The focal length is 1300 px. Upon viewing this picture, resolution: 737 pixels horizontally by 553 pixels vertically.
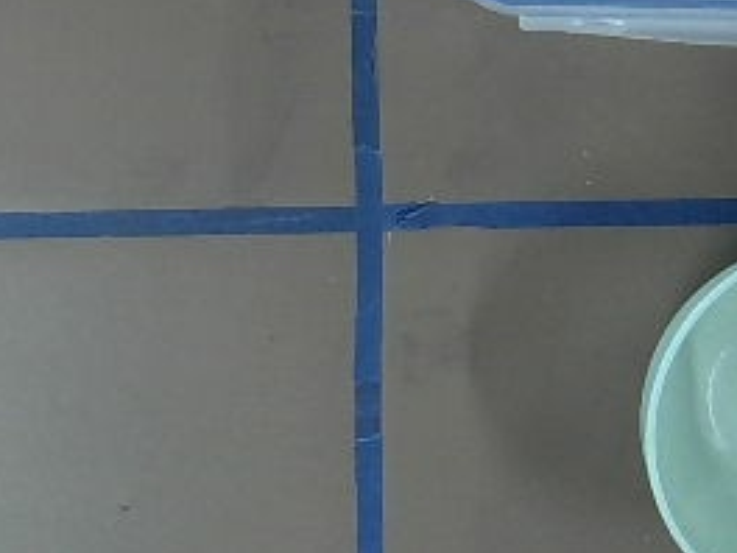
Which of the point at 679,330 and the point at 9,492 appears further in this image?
the point at 9,492

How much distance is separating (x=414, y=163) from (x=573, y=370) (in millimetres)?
99

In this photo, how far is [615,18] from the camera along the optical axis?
1.336 ft

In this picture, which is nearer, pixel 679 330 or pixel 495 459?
pixel 679 330

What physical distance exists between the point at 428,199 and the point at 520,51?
0.211ft

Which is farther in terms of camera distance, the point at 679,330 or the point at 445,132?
the point at 445,132

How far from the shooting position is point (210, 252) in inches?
18.95

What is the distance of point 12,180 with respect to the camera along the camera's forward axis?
470 millimetres

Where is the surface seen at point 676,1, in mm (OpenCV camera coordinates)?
(95, -85, 406)

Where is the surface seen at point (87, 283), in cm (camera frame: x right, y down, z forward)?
(-10.4, 0.3, 47.9)

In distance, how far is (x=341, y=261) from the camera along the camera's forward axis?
0.486 m

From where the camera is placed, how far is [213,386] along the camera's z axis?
489 mm

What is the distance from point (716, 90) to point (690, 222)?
50mm

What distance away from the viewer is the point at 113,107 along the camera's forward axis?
0.470 metres

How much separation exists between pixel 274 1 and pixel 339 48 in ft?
0.096

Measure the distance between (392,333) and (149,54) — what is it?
13.8 centimetres

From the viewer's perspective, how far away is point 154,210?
0.477 m

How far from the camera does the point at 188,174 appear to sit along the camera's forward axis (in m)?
0.476

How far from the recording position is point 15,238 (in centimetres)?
47.3

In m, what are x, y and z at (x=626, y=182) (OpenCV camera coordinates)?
(0.096, -0.035, 0.492)

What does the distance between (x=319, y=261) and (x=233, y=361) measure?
50 millimetres
